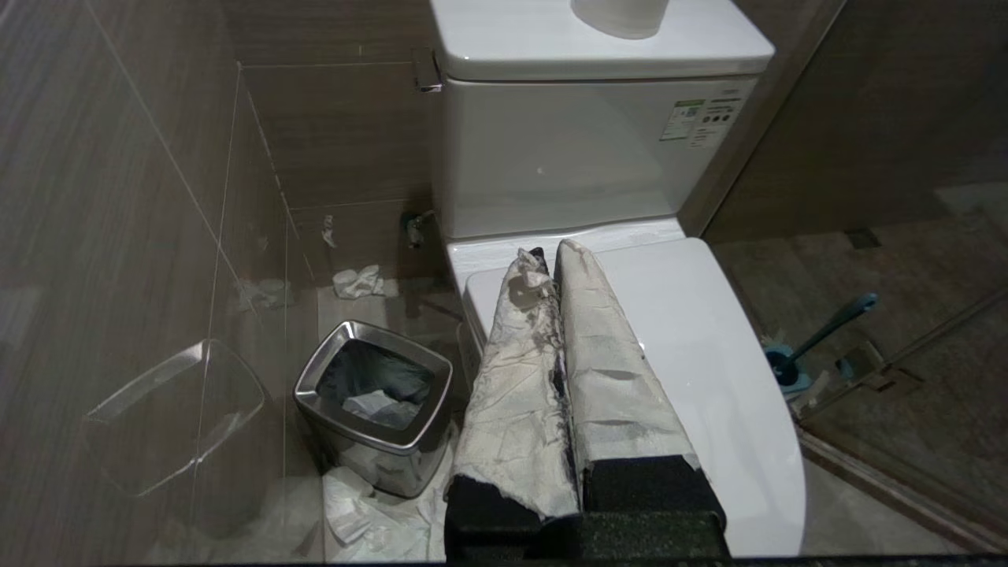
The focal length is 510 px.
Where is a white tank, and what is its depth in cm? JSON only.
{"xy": [586, 116], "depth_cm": 65.8}
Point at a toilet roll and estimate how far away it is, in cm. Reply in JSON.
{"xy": [631, 24], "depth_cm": 60.9}
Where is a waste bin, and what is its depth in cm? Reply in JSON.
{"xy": [372, 384], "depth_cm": 94.5}
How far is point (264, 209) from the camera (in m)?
0.83
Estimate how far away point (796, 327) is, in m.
1.05
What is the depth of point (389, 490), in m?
0.98
